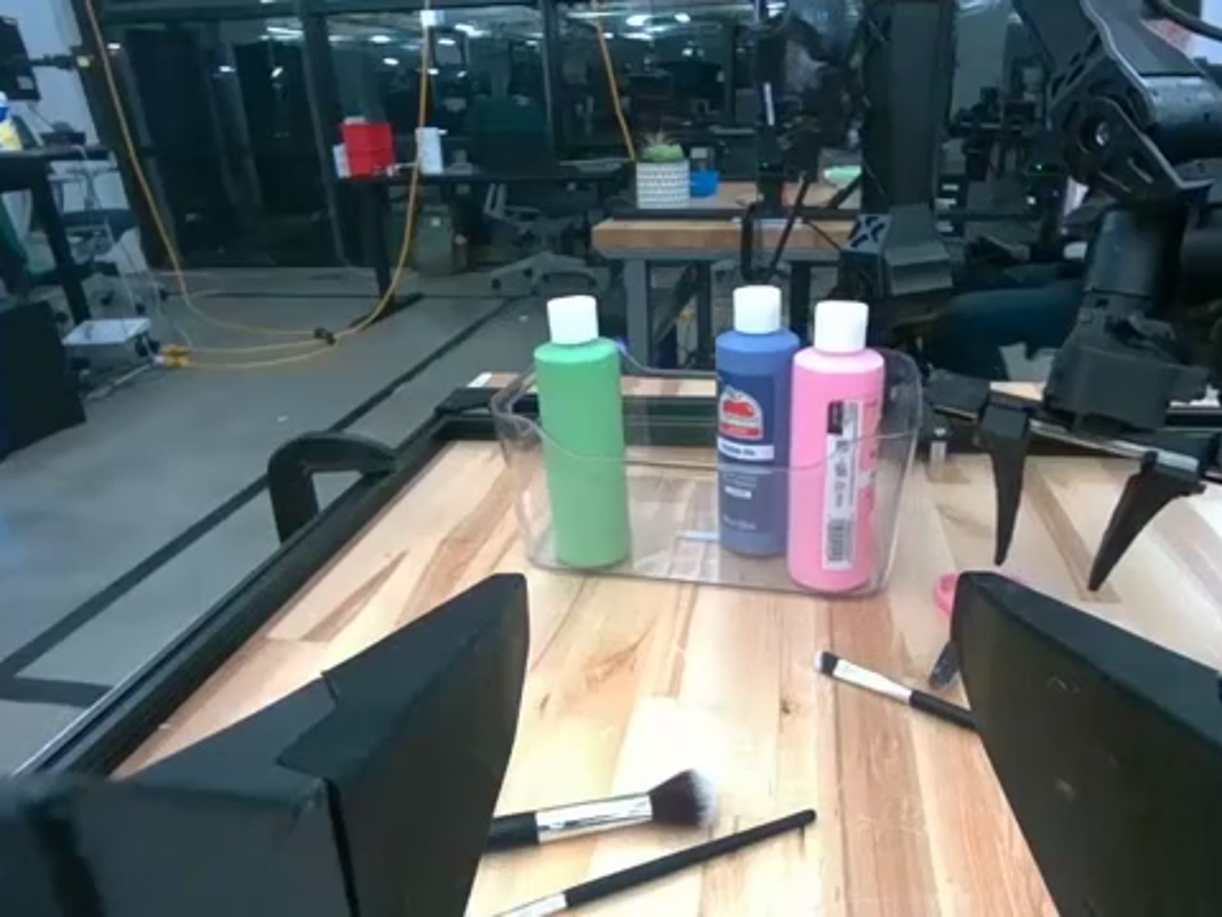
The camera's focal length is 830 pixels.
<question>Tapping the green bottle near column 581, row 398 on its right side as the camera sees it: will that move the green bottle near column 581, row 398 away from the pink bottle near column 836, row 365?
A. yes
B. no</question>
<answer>A.</answer>
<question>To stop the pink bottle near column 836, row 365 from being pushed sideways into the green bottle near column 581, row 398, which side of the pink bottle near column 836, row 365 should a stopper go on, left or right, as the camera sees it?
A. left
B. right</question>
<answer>A.</answer>
